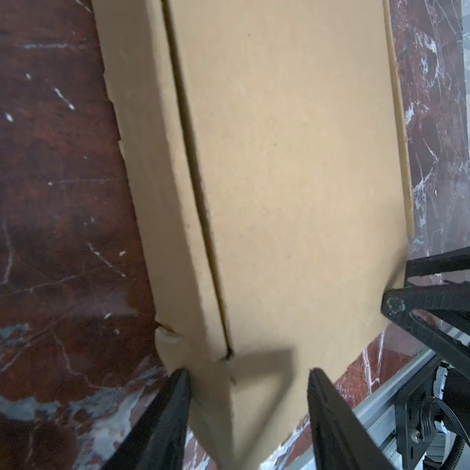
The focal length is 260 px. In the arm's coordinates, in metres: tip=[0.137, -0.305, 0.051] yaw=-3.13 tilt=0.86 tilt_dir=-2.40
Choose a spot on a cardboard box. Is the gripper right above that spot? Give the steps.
Cardboard box: at (254, 96)
Where the gripper would land: (249, 382)
Gap right in the picture ~ -0.008 m
Gap up in the picture ~ 0.092 m
Picture right, in the arm's axes = (cos(yaw), sin(yaw)) = (cos(-3.13), sin(-3.13)) = (-1.000, -0.012)
Picture up, in the arm's axes = (-sin(yaw), cos(yaw)) = (0.012, -1.000)
Move = gap right * picture right + gap up * picture up = -0.008 * (-1.000, -0.012) + 0.092 * (0.012, -1.000) = (0.009, -0.092) m
Target = tip + move = (0.137, -0.305) + (0.009, -0.092) = (0.146, -0.397) m
Distance to move = sqrt(0.009**2 + (-0.092)**2) = 0.092 m
Lined up (within 0.02 m)? 0.092 >= 0.02, so no
